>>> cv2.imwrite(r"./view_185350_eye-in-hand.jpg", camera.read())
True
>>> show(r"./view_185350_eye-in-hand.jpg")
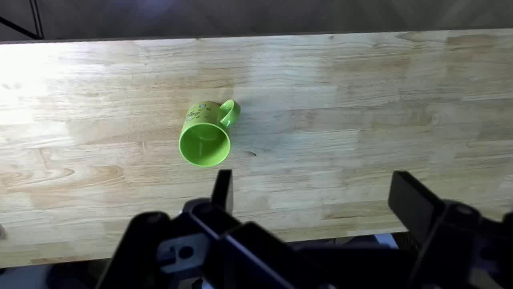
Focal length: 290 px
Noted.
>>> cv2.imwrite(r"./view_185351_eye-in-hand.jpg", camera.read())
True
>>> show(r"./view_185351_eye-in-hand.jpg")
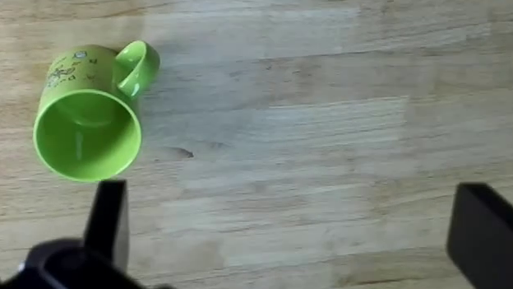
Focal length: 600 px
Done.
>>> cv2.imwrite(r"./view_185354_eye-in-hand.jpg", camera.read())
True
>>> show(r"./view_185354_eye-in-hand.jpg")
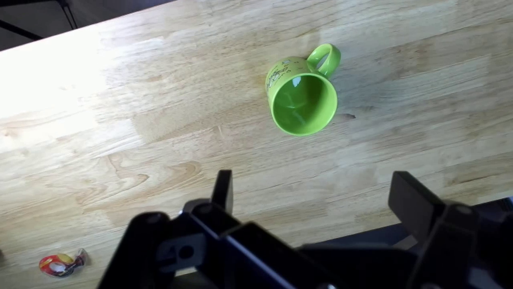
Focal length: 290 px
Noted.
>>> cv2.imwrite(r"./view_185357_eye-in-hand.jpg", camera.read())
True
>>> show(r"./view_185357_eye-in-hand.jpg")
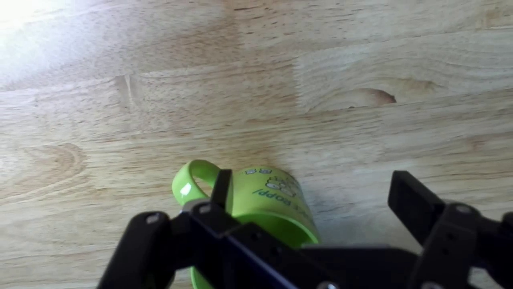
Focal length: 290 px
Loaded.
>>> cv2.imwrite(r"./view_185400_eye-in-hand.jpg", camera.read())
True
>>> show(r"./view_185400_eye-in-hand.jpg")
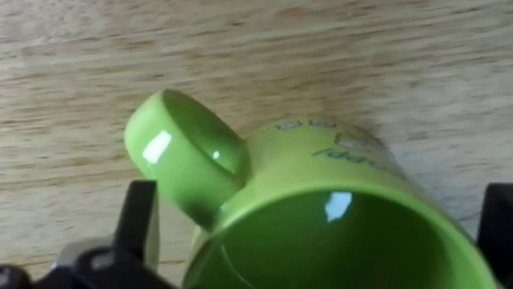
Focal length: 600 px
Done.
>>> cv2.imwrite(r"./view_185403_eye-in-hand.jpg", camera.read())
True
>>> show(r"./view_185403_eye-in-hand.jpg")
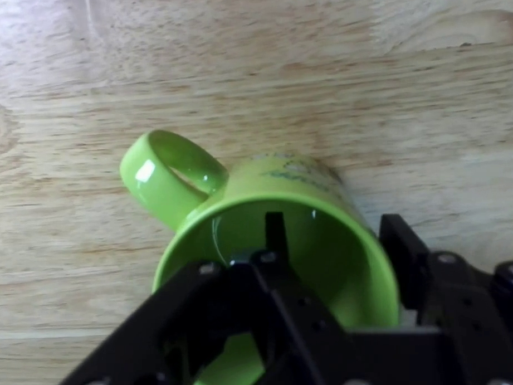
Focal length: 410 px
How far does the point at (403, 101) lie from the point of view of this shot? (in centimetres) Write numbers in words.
twenty-one centimetres
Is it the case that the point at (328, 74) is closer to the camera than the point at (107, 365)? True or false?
false
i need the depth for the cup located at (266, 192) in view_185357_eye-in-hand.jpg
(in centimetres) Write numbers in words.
twenty centimetres
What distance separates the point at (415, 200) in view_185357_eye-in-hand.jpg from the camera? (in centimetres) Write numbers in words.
fourteen centimetres
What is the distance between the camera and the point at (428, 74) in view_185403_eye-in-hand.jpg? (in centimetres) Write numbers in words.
twenty-one centimetres
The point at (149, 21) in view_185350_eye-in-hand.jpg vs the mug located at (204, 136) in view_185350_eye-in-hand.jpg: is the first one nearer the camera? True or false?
false
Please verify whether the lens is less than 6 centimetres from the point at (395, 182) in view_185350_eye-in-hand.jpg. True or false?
false
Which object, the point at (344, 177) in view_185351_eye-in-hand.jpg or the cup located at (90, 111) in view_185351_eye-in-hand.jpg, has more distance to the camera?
the point at (344, 177) in view_185351_eye-in-hand.jpg
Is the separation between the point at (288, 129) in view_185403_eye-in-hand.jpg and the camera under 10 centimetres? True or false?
false
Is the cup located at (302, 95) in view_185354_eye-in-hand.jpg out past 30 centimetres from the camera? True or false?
true
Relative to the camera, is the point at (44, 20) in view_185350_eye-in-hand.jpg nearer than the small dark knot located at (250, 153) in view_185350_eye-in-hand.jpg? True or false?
false
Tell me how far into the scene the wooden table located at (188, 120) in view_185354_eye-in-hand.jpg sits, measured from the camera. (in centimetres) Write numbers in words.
forty-seven centimetres
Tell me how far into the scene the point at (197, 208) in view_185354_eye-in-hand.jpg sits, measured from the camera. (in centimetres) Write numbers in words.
twelve centimetres
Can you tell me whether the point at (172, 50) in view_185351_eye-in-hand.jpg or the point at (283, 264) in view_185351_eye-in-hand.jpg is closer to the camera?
the point at (172, 50) in view_185351_eye-in-hand.jpg
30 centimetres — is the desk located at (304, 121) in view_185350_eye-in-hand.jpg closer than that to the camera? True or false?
false
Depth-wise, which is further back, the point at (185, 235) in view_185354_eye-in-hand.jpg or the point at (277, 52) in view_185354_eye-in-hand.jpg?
the point at (277, 52) in view_185354_eye-in-hand.jpg
